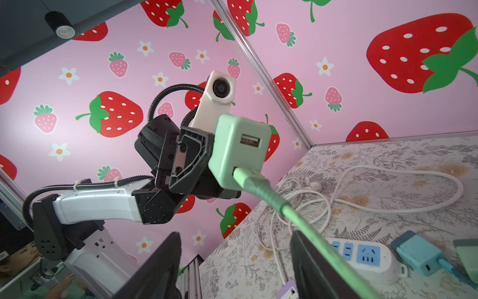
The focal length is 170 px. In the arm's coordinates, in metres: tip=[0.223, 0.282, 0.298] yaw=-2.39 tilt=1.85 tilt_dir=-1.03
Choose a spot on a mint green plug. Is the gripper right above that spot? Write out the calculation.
Mint green plug: at (238, 147)
Spot straight below the gripper: below the image
Offset right in the image ≈ 0.029 m
Offset up in the image ≈ 0.015 m
Image right, in the arm's axes = (cos(yaw), sin(yaw)) = (cos(-2.39), sin(-2.39)) = (-0.731, -0.683)
Image up, in the arm's axes = (-sin(yaw), cos(yaw)) = (0.683, -0.731)
Move = offset right × image right + offset up × image up = 0.029 × (-0.731, -0.683) + 0.015 × (0.683, -0.731) = (-0.011, -0.031) m
Goal = tip + move = (0.223, 0.282) + (-0.011, -0.031) = (0.212, 0.251) m
Distance to move = √((-0.011)² + (-0.031)²) = 0.033 m
Lined up (within 0.02 m)? 0.033 ≥ 0.02, so no
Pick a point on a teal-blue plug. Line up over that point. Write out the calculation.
Teal-blue plug: at (416, 252)
Spot straight below the gripper: below the image
Offset right in the image ≈ 0.151 m
Offset up in the image ≈ 0.145 m
Image right, in the arm's axes = (cos(yaw), sin(yaw)) = (cos(-2.39), sin(-2.39)) = (-0.731, -0.683)
Image up, in the arm's axes = (-sin(yaw), cos(yaw)) = (0.683, -0.731)
Move = offset right × image right + offset up × image up = 0.151 × (-0.731, -0.683) + 0.145 × (0.683, -0.731) = (-0.011, -0.209) m
Goal = tip + move = (0.223, 0.282) + (-0.011, -0.209) = (0.212, 0.073) m
Distance to move = √((-0.011)² + (-0.209)²) = 0.209 m
Lined up to begin with (within 0.02 m)? 0.209 ≥ 0.02, so no
